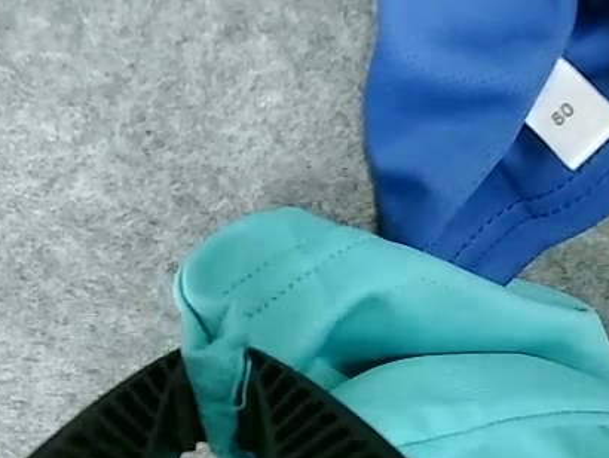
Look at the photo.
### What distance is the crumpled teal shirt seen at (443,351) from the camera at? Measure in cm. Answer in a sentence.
Looking through the camera, the crumpled teal shirt seen at (443,351) is about 16.1 centimeters away.

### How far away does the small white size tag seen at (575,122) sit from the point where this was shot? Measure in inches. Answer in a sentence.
Seen from the camera, the small white size tag seen at (575,122) lies at a depth of 5.4 inches.

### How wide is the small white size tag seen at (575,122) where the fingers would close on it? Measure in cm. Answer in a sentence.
For the small white size tag seen at (575,122), the width is 1.6 centimeters.

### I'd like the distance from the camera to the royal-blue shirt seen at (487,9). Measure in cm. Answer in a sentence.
The distance from the camera to the royal-blue shirt seen at (487,9) is 13.4 centimeters.

